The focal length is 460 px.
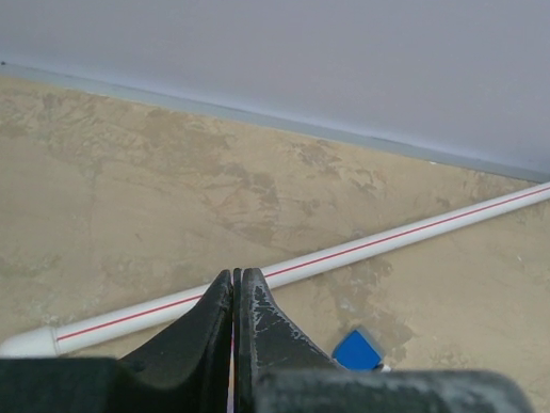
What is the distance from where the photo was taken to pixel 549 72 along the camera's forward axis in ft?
1.881

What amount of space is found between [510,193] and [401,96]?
0.836 ft

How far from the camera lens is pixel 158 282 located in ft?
1.599

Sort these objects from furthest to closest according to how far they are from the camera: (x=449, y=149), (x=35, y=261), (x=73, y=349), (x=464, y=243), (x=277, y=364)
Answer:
(x=449, y=149)
(x=464, y=243)
(x=35, y=261)
(x=73, y=349)
(x=277, y=364)

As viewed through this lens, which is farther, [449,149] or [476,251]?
[449,149]

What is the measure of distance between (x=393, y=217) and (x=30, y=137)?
0.465m

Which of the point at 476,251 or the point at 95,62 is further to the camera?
the point at 476,251

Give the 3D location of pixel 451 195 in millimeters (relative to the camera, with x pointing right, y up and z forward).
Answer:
(259, 16, 677)

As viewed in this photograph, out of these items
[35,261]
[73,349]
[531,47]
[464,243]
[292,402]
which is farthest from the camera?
[464,243]

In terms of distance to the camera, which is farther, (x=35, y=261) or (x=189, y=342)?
(x=35, y=261)

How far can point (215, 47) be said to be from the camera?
0.543 metres

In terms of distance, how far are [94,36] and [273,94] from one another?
0.758ft

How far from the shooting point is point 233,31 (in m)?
0.520

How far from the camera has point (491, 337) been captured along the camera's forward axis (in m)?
0.586

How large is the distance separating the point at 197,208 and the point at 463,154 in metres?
0.433

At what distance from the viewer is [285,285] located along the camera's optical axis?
0.531 m

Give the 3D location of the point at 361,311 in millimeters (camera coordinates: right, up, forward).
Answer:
(103, -124, 547)

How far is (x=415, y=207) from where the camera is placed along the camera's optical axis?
2.114ft

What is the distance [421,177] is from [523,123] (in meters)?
0.165

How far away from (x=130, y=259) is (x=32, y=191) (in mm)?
130

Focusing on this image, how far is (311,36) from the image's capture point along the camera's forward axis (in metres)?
0.526

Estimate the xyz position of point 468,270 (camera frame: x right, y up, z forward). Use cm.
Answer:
(26.1, -8.7, 62.3)

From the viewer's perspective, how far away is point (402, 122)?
0.664m
